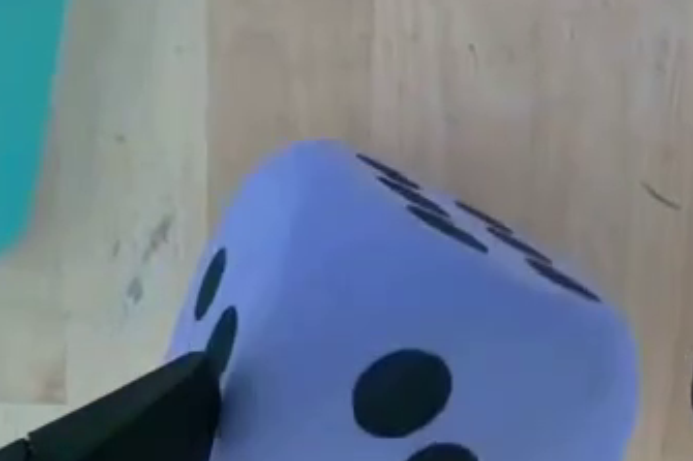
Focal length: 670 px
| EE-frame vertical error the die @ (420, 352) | Up by 0.1 inches |
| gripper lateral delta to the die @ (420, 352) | Left by 0.2 inches |
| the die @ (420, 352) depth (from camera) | 4.3 inches |
